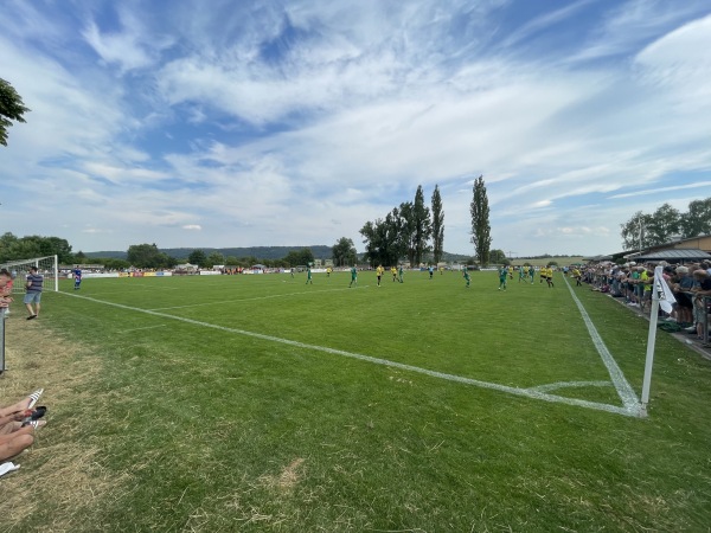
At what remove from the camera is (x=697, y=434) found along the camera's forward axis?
3939 mm

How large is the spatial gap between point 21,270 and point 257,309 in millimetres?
18234

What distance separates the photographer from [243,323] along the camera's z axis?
10.8 meters

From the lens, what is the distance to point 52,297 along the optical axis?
19.7 m

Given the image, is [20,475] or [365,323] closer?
[20,475]

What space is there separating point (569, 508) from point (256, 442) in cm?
321

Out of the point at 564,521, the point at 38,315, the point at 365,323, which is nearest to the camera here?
the point at 564,521

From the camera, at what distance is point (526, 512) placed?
8.74 ft

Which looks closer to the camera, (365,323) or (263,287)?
(365,323)

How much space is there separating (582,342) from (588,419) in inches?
201

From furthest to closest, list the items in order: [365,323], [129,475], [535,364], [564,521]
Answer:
[365,323] > [535,364] > [129,475] > [564,521]

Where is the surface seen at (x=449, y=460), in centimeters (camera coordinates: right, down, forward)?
(101, 208, 334)

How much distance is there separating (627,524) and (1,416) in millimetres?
6657

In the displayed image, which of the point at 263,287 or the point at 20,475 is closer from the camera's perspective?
the point at 20,475

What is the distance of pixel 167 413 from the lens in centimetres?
444

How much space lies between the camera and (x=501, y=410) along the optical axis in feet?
14.7

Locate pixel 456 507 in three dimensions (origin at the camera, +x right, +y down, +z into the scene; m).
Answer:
(0.88, 2.10, 2.70)

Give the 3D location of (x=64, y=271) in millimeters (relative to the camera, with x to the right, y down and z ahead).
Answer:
(-46115, 845, 49281)

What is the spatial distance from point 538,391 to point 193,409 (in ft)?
17.9

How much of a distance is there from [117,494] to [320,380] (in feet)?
10.4

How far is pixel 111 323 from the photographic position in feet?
36.1

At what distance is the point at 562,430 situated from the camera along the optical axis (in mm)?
3951

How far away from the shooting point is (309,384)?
5480 mm
